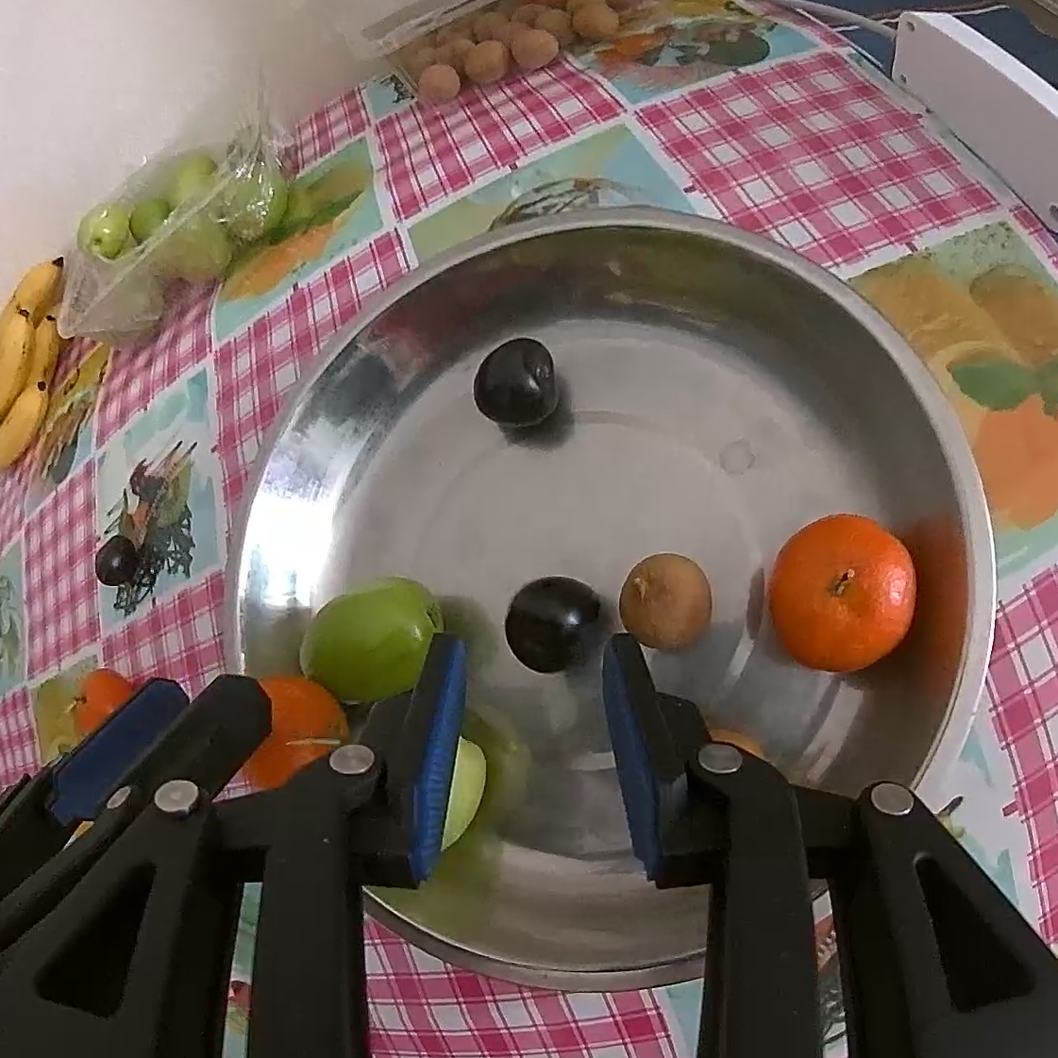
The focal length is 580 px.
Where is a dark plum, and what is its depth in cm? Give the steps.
Position in the image: (553, 622)
Endpoints: (522, 664), (585, 583)
Apparent span = sqrt((585 - 522)^2 + (664 - 583)^2) = 103 px
Real span: about 2.9 cm
Distance from the camera = focal length * real span / apparent span = 580 * 2.9 / 103 = 16.3 cm
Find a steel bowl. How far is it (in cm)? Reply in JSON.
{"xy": [863, 306], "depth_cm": 13.3}
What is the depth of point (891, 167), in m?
0.173
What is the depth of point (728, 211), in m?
0.192
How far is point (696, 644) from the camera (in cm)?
15.7
